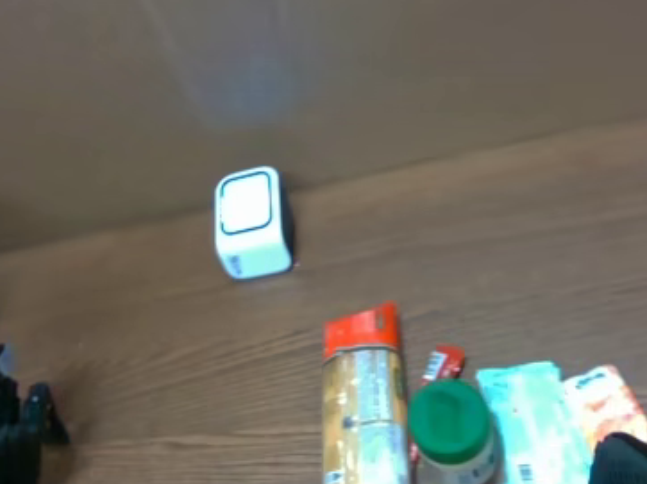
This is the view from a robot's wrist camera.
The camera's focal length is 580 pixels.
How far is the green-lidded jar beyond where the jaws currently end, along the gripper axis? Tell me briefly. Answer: 29.6 cm more.
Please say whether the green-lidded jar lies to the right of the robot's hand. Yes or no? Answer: Yes
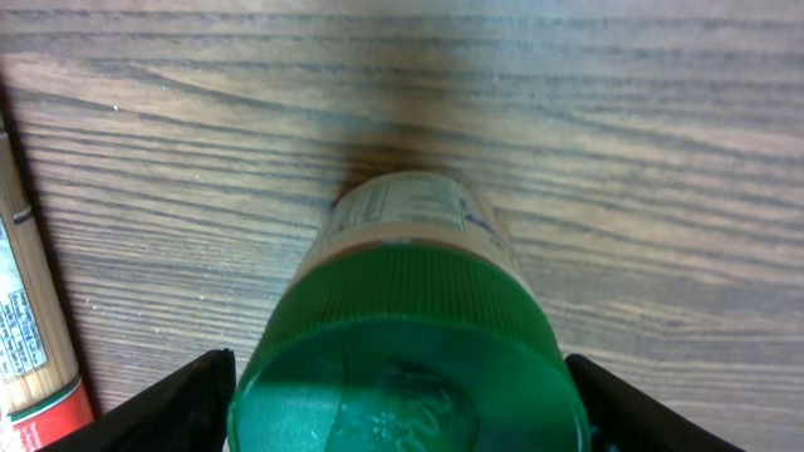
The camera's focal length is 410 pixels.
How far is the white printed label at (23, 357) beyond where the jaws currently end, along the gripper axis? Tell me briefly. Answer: 4.4 cm more.
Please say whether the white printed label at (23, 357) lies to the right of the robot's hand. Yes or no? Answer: No
